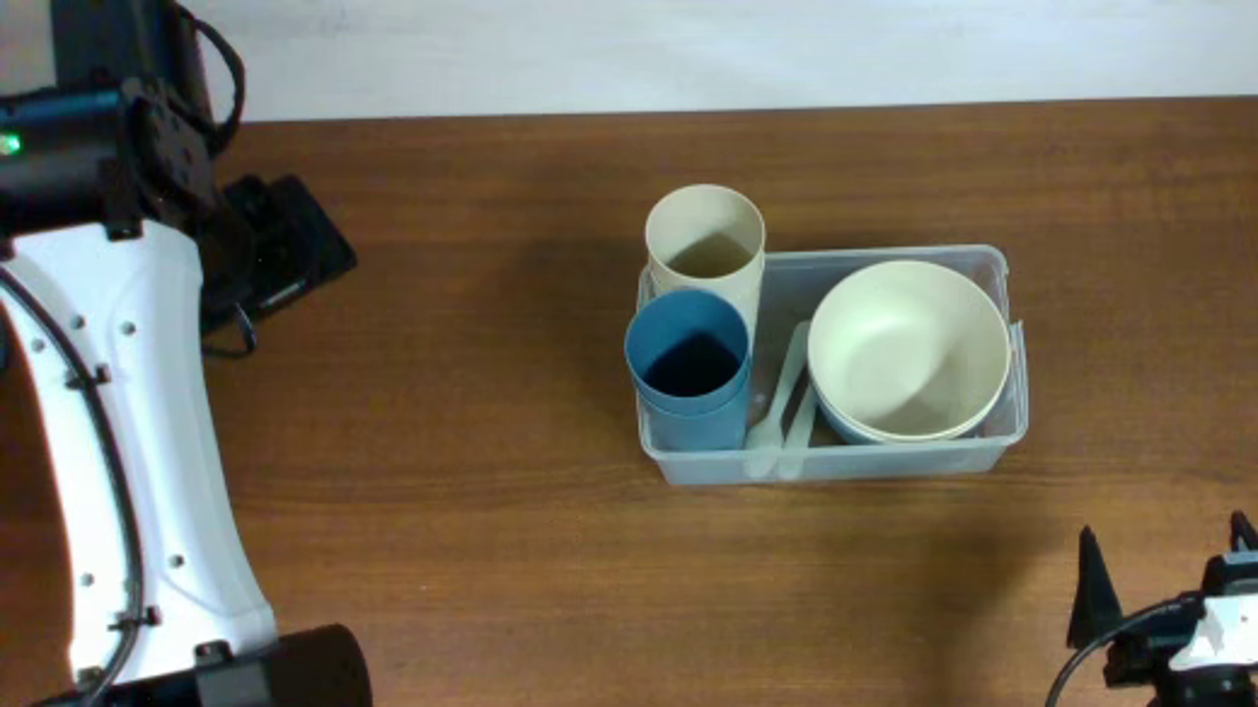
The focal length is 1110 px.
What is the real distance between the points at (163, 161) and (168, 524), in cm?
14.8
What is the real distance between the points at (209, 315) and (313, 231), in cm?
7.8
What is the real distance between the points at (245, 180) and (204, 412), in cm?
20.9
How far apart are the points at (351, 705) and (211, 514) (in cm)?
11.5
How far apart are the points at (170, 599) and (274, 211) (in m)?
0.274
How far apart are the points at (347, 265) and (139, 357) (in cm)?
22.7
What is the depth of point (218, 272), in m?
0.566
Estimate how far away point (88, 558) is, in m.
0.427
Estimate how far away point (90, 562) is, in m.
0.427
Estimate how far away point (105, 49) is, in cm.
49.4
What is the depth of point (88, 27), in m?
0.495
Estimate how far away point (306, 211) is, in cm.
64.5
